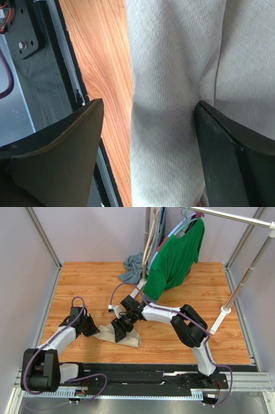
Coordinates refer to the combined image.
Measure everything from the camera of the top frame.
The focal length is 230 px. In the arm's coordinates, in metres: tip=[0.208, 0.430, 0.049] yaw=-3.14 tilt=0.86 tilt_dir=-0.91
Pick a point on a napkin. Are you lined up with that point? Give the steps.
Napkin: pixel (271, 30)
Going straight down, the gripper lands at: (147, 103)
Error right in the image ≈ 0.063 m
Error up in the image ≈ 0.047 m
Image right, in the arm's axes = (cos(yaw), sin(yaw)) = (cos(-3.14), sin(-3.14)) = (-1.000, -0.002)
Image up, in the arm's axes = (-sin(yaw), cos(yaw)) = (0.002, -1.000)
Move = error right * image right + error up * image up = 0.063 * (-1.000, -0.002) + 0.047 * (0.002, -1.000) = (-0.063, -0.047) m
New position = tip + move = (0.208, 0.430) + (-0.063, -0.047) = (0.145, 0.383) m
Distance to move = sqrt((-0.063)^2 + (-0.047)^2) = 0.079 m
Lined up (within 0.02 m)? 0.079 >= 0.02, so no
